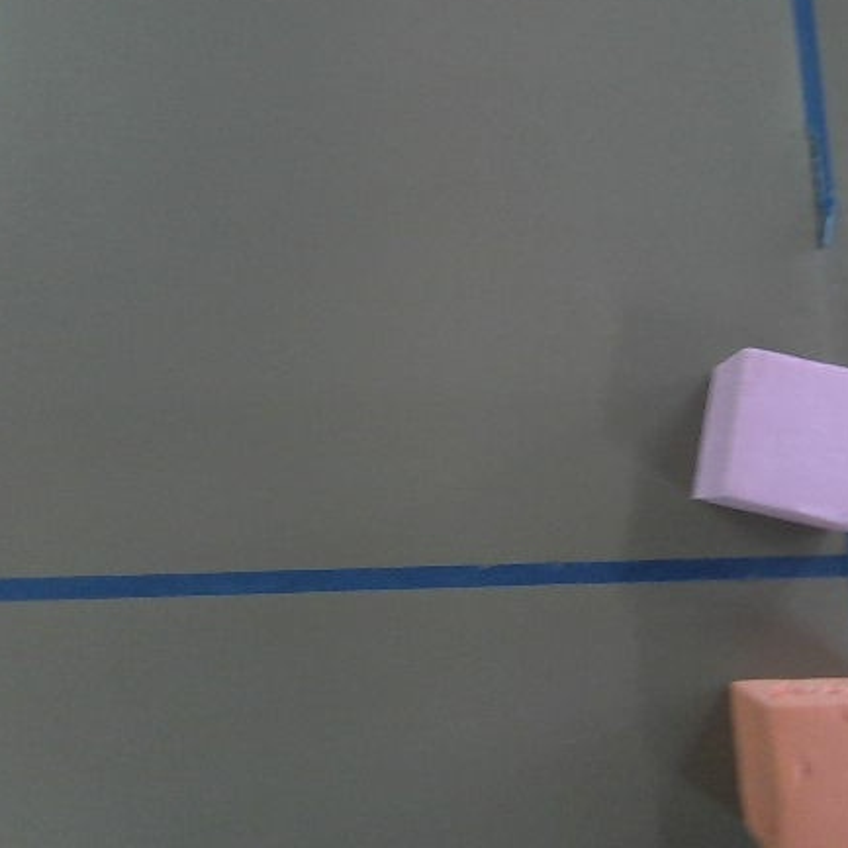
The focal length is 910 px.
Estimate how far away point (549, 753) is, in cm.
39.1
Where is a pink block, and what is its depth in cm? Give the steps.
Pixel: (801, 439)
Edge pixels: (785, 519), (816, 363)
Size in pixels = sqrt((816 - 785)^2 + (519 - 363)^2) = 159 px
Real size: about 6.1 cm
Distance from the camera = focal length * real size / size in pixels = 910 * 6.1 / 159 = 34.9 cm
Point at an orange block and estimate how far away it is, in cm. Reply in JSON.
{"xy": [841, 760], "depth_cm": 32.2}
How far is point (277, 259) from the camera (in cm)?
42.0
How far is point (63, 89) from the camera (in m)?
0.430
